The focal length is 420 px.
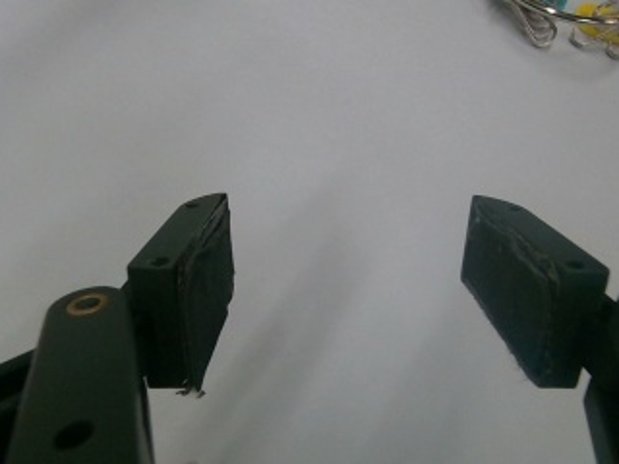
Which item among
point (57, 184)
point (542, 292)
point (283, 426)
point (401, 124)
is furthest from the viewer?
point (401, 124)

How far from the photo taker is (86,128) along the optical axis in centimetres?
17.9

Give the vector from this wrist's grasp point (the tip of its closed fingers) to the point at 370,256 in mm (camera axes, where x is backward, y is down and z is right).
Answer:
(-65, 15, 17)

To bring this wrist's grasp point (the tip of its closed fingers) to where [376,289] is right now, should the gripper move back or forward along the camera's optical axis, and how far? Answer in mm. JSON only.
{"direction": "forward", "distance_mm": 61}

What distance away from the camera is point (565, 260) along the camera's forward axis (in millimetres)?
77

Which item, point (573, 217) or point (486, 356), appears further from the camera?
point (573, 217)

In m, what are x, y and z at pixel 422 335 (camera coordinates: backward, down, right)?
(-0.164, 0.041, 0.045)

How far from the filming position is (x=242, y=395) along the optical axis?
0.152 meters

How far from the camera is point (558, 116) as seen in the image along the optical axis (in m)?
0.204

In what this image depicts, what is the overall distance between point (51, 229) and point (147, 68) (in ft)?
0.268

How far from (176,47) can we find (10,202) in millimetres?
97

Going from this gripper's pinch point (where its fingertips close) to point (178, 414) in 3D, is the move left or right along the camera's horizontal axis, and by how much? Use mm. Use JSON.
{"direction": "left", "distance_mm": 54}

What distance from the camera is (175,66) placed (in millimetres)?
193

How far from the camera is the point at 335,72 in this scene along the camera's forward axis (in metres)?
0.200

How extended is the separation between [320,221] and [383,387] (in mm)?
70

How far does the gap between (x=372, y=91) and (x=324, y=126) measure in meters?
0.031

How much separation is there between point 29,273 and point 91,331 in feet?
0.374

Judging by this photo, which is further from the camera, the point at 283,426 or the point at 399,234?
the point at 399,234

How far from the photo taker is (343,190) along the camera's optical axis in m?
0.181

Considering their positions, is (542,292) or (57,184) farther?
(57,184)

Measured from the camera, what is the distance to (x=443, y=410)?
15.6 centimetres

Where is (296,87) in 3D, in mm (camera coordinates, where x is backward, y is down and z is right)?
(-195, -67, -6)

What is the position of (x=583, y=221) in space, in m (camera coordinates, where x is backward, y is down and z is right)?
(-0.187, -0.005, 0.125)

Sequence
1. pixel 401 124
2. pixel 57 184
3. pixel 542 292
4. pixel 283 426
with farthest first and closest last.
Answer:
pixel 401 124, pixel 57 184, pixel 283 426, pixel 542 292

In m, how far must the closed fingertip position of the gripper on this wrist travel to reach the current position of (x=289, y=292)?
0.066

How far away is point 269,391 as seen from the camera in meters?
0.153

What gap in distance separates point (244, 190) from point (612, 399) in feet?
0.464
